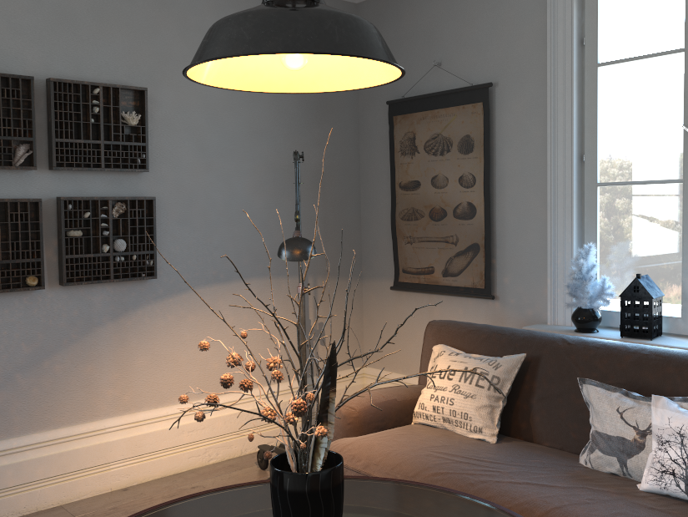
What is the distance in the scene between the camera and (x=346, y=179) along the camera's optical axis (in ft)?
15.2

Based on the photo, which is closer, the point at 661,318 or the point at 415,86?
the point at 661,318

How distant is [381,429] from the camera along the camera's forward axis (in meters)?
3.16

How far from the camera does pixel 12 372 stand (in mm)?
3414

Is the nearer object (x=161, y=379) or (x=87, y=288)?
(x=87, y=288)

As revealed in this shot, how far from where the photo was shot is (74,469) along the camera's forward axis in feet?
11.7

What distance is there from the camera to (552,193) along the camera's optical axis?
358 centimetres

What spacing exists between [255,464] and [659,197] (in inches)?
96.7

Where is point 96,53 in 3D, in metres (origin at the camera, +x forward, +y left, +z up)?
(3.61, 1.19, 0.99)

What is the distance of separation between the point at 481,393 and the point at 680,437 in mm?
876

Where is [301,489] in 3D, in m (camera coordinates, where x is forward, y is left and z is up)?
(1.70, 0.10, -0.53)

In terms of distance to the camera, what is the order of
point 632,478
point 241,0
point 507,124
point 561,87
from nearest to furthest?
point 632,478, point 561,87, point 507,124, point 241,0

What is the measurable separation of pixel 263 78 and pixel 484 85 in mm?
2201

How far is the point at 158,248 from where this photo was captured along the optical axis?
3852mm

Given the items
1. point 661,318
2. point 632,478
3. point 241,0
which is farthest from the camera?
point 241,0

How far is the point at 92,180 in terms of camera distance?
3620 millimetres

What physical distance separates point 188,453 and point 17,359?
1025mm

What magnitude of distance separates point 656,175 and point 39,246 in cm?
280

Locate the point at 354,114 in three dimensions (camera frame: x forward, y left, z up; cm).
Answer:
(467, -7, 90)

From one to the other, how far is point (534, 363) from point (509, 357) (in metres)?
0.11

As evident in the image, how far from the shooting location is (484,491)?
2428mm

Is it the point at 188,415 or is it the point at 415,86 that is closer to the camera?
the point at 188,415

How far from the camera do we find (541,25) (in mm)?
3621
